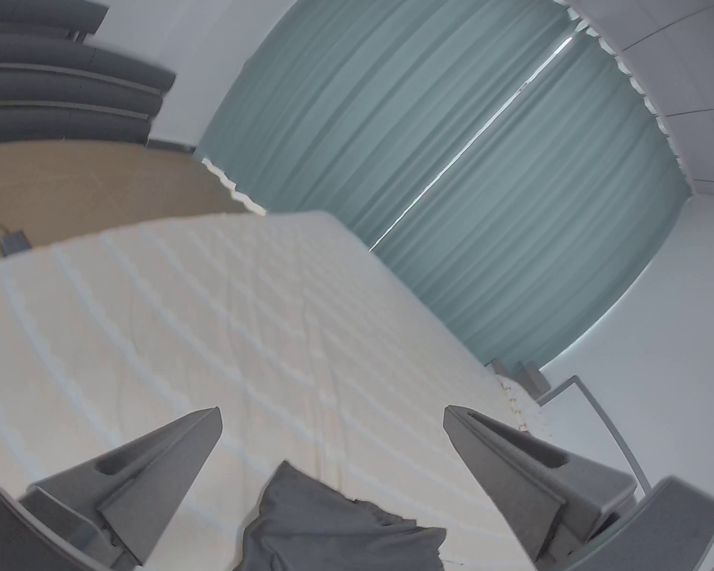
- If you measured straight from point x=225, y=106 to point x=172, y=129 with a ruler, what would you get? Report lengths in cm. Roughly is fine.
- roughly 44 cm
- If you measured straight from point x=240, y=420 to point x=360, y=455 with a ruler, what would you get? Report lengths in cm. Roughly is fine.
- roughly 20 cm
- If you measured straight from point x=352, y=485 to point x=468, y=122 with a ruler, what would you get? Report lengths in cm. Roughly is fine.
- roughly 179 cm
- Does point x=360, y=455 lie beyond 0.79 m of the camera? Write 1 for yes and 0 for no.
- 0
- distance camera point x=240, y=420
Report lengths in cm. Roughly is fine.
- roughly 24 cm
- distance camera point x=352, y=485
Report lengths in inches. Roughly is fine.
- roughly 11 in
